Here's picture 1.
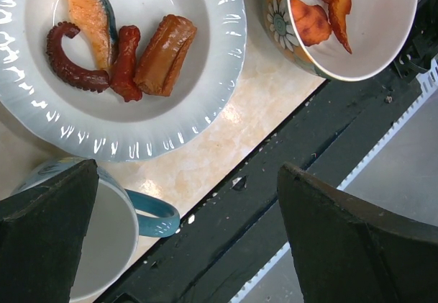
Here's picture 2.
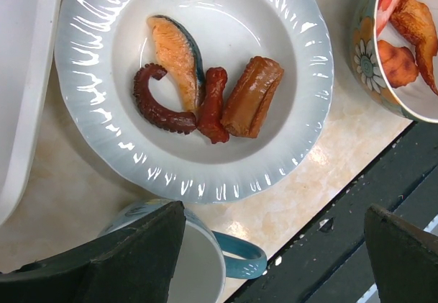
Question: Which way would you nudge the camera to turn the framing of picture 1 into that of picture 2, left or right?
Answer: left

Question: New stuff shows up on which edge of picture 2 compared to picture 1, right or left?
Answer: left

